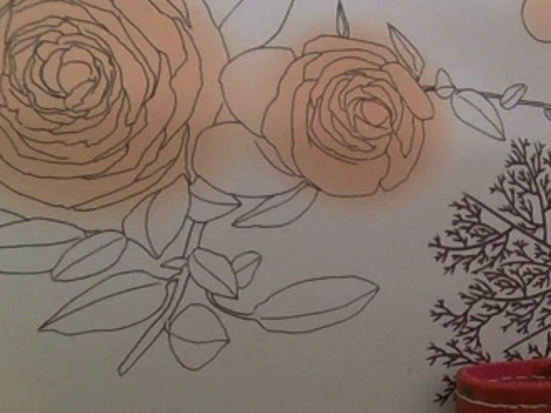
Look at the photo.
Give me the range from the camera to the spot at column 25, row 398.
The range from the camera to the spot at column 25, row 398 is 96 mm.
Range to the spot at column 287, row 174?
Seen from the camera, the spot at column 287, row 174 lies at a depth of 103 mm.
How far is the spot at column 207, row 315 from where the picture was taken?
Judging by eye, the spot at column 207, row 315 is 101 mm from the camera.
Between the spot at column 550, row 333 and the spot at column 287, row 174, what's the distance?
Going straight from the spot at column 550, row 333 to the spot at column 287, row 174 covers 56 mm.
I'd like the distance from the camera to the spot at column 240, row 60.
In camera coordinates, the spot at column 240, row 60 has a depth of 101 mm.
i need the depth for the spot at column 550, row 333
The spot at column 550, row 333 sits 112 mm from the camera.
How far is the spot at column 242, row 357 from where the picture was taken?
The spot at column 242, row 357 lies at roughly 102 mm from the camera.
